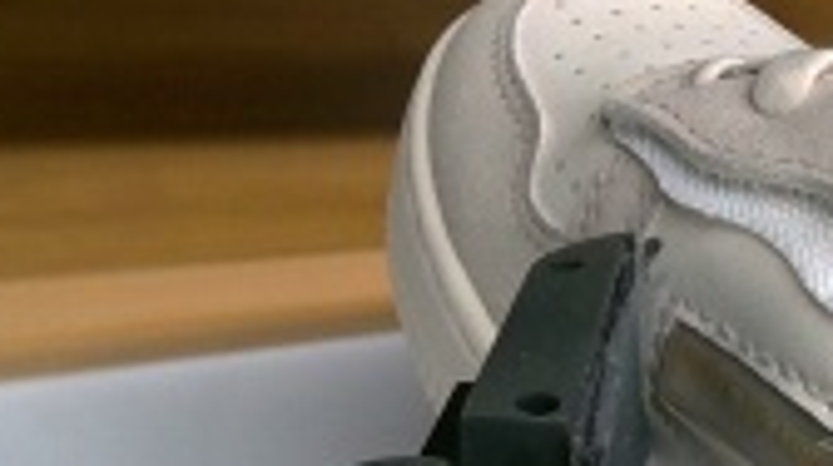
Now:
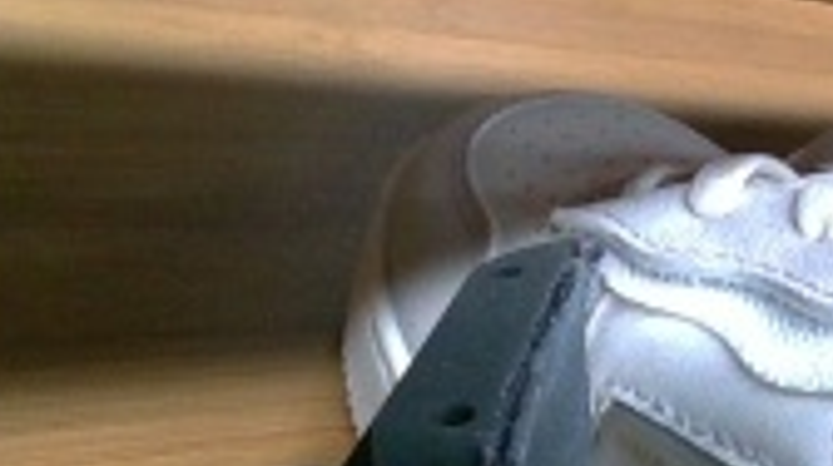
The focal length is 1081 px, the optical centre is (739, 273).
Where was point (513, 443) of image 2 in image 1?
on the gripper
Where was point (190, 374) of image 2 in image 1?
out of view
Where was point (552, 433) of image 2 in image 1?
on the gripper
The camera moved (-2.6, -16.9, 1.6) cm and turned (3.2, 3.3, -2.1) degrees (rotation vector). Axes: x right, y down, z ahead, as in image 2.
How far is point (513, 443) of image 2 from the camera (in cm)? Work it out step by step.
Match in image 1: it moves with the camera, so can't triangulate
Depth ≈ 7.7 cm
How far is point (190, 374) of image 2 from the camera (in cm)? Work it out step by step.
Match in image 1: out of view, so can't triangulate
Depth ≈ 14.3 cm
